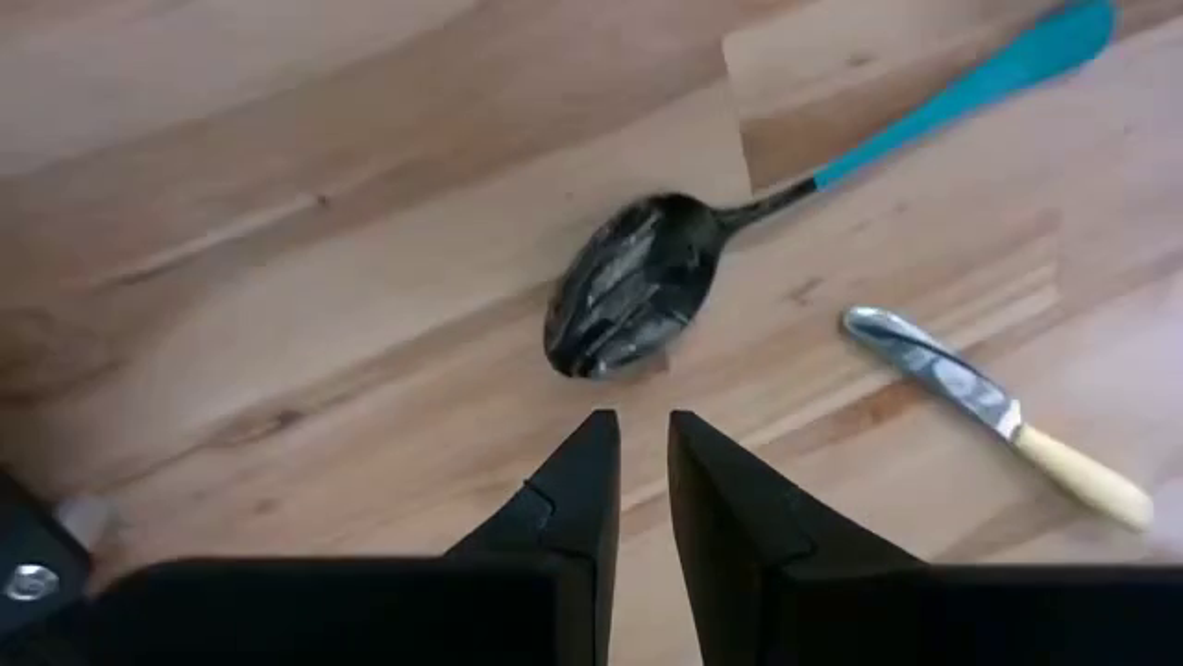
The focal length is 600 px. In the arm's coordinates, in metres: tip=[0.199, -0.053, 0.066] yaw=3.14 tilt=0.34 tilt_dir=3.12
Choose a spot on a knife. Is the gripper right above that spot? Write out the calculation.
Knife: pixel (877, 326)
Spot straight below the gripper: (580, 360)
Offset right in the picture ≈ 0.114 m
Offset up in the picture ≈ -0.013 m (measured in the arm's xy plane; from this camera angle, the point appears above the landing spot)
Picture right, in the arm's axes = (cos(yaw), sin(yaw)) = (cos(3.14), sin(3.14)) = (-1.000, 0.002)
Picture up, in the arm's axes = (-sin(yaw), cos(yaw)) = (-0.002, -1.000)
Move = offset right × picture right + offset up × picture up = 0.114 × (-1.000, 0.002) + (-0.013) × (-0.002, -1.000) = (-0.114, 0.013) m
Goal = tip + move = (0.199, -0.053) + (-0.114, 0.013) = (0.085, -0.040) m
Distance to move = √((-0.114)² + 0.013²) = 0.115 m
Lined up (within 0.02 m)? 0.115 ≥ 0.02, so no
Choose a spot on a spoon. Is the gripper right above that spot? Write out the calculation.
Spoon: pixel (634, 285)
Spot straight below the gripper: (580, 360)
Offset right in the picture ≈ 0.016 m
Offset up in the picture ≈ 0.016 m
Picture right, in the arm's axes = (cos(yaw), sin(yaw)) = (cos(3.14), sin(3.14)) = (-1.000, 0.002)
Picture up, in the arm's axes = (-sin(yaw), cos(yaw)) = (-0.002, -1.000)
Move = offset right × picture right + offset up × picture up = 0.016 × (-1.000, 0.002) + 0.016 × (-0.002, -1.000) = (-0.016, -0.016) m
Goal = tip + move = (0.199, -0.053) + (-0.016, -0.016) = (0.183, -0.069) m
Distance to move = √((-0.016)² + (-0.016)²) = 0.023 m
Lined up (within 0.02 m)? 0.023 ≥ 0.02, so no
